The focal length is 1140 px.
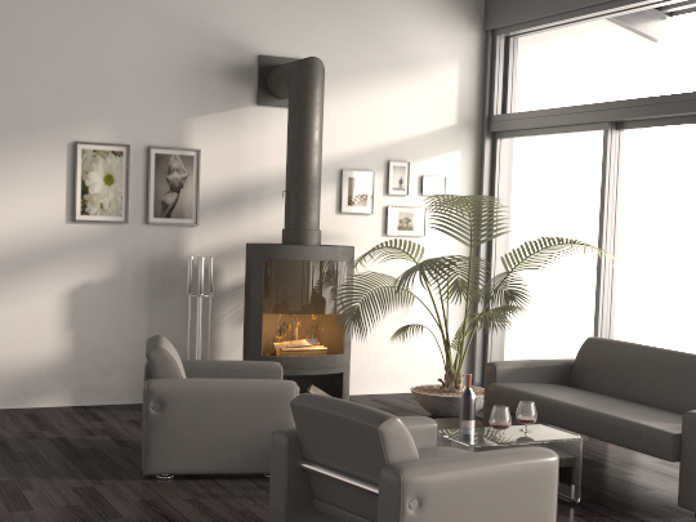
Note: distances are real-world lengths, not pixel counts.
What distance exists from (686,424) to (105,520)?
2915mm

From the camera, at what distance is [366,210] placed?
366 inches

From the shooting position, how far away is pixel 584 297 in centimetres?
1027

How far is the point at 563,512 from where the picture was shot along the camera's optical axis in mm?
5749

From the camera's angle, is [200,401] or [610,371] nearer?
[200,401]

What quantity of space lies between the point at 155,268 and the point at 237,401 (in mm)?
2647

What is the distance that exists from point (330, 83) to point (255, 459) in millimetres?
3836

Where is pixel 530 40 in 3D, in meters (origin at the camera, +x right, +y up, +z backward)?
(1.58, 1.91, -9.90)

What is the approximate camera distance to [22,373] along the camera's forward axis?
27.1 ft

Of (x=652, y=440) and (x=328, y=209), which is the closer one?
(x=652, y=440)

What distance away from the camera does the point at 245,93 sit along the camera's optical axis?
884 cm

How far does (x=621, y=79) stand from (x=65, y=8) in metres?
4.95

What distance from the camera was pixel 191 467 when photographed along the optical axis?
6.19 metres

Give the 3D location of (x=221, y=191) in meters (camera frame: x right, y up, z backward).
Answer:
(-0.97, 0.53, -8.81)

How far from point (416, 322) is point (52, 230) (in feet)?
10.1

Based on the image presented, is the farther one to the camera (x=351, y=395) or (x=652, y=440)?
(x=351, y=395)

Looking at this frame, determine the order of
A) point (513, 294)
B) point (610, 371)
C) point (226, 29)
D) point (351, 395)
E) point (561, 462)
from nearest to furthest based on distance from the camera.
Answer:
point (561, 462) < point (610, 371) < point (513, 294) < point (226, 29) < point (351, 395)

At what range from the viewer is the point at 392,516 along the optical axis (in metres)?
4.21

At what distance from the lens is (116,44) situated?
842cm

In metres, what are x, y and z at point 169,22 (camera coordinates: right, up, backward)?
(-1.32, 1.76, -8.57)

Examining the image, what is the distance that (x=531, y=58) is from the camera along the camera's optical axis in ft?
32.5

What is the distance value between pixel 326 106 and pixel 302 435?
475 cm

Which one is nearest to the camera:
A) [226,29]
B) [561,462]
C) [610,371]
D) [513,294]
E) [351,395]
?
[561,462]
